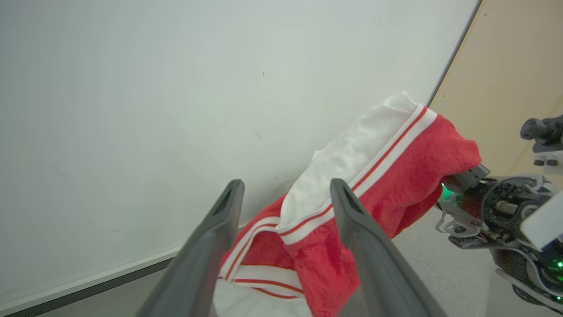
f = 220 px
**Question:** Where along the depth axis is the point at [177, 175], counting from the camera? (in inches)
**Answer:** 20.9 in.

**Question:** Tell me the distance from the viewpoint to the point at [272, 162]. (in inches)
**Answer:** 29.1 in.

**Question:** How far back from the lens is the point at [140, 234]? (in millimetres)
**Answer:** 538 mm.

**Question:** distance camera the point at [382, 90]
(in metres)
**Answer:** 0.982 m.

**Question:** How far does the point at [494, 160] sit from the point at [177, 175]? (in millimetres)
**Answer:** 1427 mm.

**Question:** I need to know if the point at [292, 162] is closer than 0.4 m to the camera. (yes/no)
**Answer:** No.

